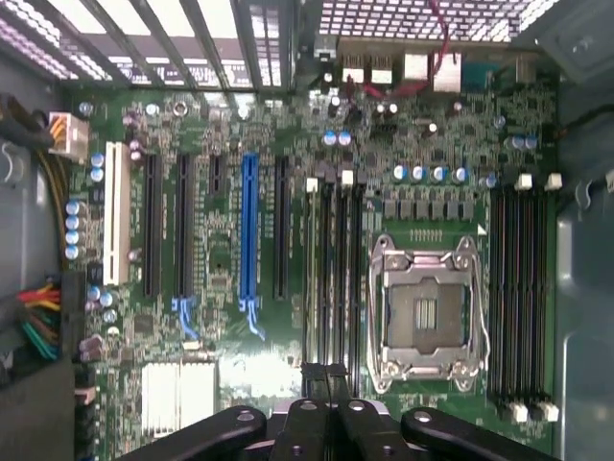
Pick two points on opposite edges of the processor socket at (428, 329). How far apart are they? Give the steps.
Physical size ≈ 8.4 cm
Opposite edges: (428, 251), (428, 378)
Size in the image = 378 - 251 = 127 px
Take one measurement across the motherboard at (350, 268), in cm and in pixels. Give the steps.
Physical size ≈ 30.7 cm
Opposite edges: (88, 274), (554, 265)
Size in the image = sqrt((554 - 88)^2 + (274 - 265)^2) = 466 px
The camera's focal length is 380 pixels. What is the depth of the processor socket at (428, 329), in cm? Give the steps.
Distance from the camera = focal length * physical size / size in the image = 380 * 8.4 / 127 = 25.1 cm
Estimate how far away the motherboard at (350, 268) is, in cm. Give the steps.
Distance from the camera = focal length * physical size / size in the image = 380 * 30.7 / 466 = 25.0 cm
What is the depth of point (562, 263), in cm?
25.3
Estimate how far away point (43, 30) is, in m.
0.17
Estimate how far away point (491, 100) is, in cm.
25.6
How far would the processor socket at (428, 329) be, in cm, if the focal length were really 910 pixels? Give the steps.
Distance from the camera = focal length * physical size / size in the image = 910 * 8.4 / 127 = 60.2 cm
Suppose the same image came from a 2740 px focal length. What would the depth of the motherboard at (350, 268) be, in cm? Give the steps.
Distance from the camera = focal length * physical size / size in the image = 2740 * 30.7 / 466 = 180.5 cm
